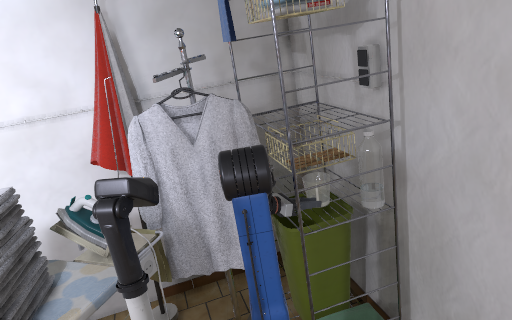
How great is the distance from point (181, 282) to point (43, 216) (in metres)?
0.894

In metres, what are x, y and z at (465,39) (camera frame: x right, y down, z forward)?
(0.587, -0.338, 1.072)

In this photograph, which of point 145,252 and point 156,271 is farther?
point 156,271

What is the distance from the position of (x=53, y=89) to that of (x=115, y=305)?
1.311m

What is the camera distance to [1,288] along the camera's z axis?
3.069ft

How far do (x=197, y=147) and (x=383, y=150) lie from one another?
763mm

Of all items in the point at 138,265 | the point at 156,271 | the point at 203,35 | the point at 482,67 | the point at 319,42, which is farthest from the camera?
the point at 203,35

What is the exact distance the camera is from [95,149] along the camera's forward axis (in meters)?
1.879

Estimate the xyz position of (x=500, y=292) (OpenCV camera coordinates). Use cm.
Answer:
(74.8, 40.5, 116.9)

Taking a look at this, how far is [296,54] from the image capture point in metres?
2.187

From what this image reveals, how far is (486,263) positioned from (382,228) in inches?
22.25

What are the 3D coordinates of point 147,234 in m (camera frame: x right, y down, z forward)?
(-0.419, 0.288, 1.478)

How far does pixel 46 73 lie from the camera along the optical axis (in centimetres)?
189.2

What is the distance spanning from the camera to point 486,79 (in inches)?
40.86

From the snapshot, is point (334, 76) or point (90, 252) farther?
point (334, 76)

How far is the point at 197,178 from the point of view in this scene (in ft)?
4.985

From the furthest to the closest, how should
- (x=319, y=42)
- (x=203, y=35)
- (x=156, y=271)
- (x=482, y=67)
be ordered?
(x=203, y=35), (x=319, y=42), (x=156, y=271), (x=482, y=67)

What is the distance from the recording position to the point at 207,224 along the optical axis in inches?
62.50

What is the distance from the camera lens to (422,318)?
160.6 centimetres

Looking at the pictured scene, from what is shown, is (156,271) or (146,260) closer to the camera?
(146,260)

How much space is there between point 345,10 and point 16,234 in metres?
1.438

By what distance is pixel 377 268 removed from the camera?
1.876m

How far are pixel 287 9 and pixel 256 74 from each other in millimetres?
1054
